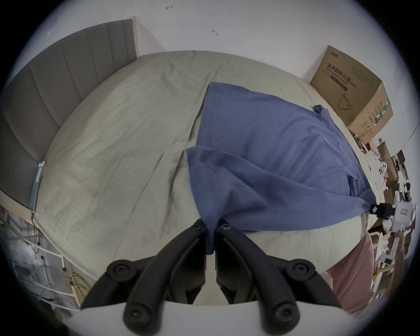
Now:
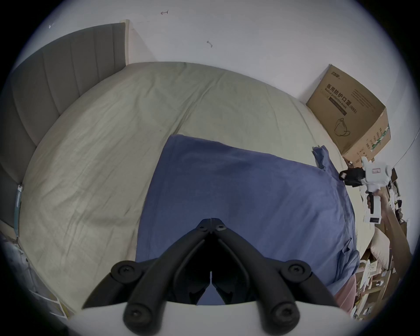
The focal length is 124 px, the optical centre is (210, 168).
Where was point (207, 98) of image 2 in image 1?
[223, 75]
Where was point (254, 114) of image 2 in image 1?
[263, 86]
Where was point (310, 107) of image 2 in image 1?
[313, 86]
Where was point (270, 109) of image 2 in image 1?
[276, 84]
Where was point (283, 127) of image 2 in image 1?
[289, 96]
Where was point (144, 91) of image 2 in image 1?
[168, 71]
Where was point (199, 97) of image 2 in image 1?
[217, 74]
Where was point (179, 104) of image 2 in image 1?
[202, 78]
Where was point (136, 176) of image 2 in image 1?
[180, 119]
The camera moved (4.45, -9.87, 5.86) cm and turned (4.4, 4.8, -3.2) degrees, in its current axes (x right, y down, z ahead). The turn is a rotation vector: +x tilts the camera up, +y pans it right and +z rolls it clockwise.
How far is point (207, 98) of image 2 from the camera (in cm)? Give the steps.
In image 1: (223, 75)
Lens distortion: too large to triangulate
Depth by eye ≈ 35.6 cm
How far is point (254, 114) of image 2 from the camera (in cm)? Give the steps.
In image 1: (263, 86)
Lens distortion: too large to triangulate
Depth by eye ≈ 36.2 cm
